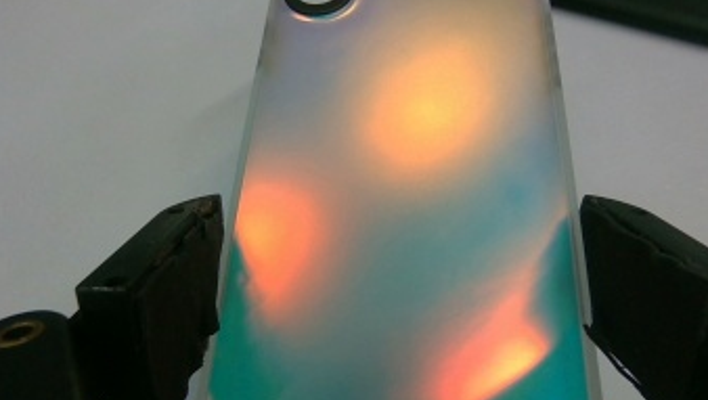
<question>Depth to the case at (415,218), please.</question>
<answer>~9.6cm</answer>
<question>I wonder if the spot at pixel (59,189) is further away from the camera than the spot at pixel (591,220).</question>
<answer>yes</answer>
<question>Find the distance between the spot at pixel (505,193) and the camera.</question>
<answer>~9.7cm</answer>
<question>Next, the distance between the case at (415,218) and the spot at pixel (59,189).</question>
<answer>~16.1cm</answer>
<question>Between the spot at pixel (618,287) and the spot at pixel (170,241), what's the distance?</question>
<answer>~7.9cm</answer>
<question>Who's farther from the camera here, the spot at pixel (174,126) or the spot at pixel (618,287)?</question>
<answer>the spot at pixel (174,126)</answer>
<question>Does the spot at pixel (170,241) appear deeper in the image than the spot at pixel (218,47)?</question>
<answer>no</answer>
